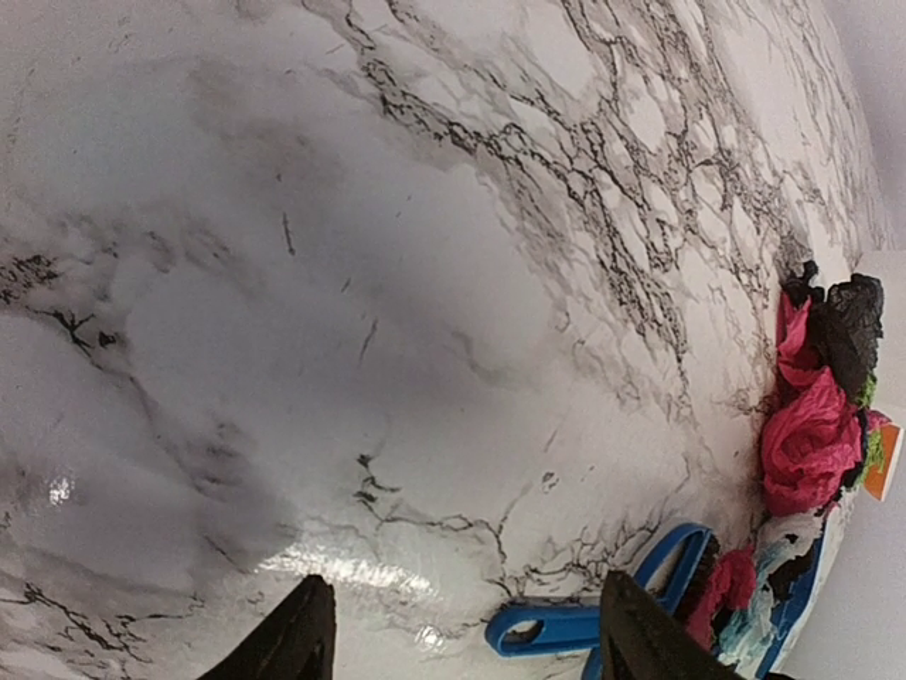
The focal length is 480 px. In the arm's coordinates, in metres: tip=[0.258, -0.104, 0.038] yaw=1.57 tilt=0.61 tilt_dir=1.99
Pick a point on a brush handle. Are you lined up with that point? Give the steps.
Brush handle: pixel (545, 626)
Spot straight below the gripper: (398, 529)
Offset right in the image ≈ 0.051 m
Offset up in the image ≈ -0.061 m
Image right, in the arm's axes = (cos(yaw), sin(yaw)) = (cos(1.57), sin(1.57)) = (0.001, 1.000)
Image up, in the arm's axes = (-sin(yaw), cos(yaw)) = (-1.000, 0.001)
Move = offset right * image right + offset up * image up = 0.051 * (0.001, 1.000) + (-0.061) * (-1.000, 0.001) = (0.061, 0.051) m
Target = tip + move = (0.258, -0.104) + (0.061, 0.051) = (0.319, -0.053) m
Length of the move = sqrt(0.061^2 + 0.051^2) = 0.080 m
Lined up (within 0.02 m)? 0.080 >= 0.02, so no
